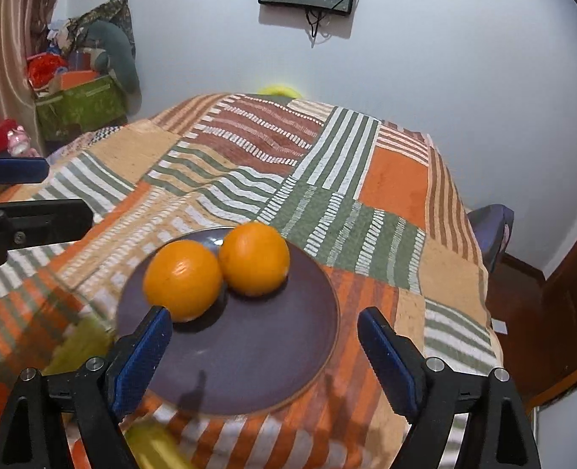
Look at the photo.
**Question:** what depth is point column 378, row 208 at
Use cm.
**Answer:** 36.5 cm.

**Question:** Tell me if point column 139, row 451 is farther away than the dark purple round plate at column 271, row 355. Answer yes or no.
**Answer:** No.

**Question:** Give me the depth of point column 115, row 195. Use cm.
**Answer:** 31.4 cm.

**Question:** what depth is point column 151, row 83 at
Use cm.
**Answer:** 118.7 cm.

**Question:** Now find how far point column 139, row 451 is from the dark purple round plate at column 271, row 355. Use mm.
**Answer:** 124 mm.

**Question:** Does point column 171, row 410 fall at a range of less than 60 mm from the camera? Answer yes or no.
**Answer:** No.

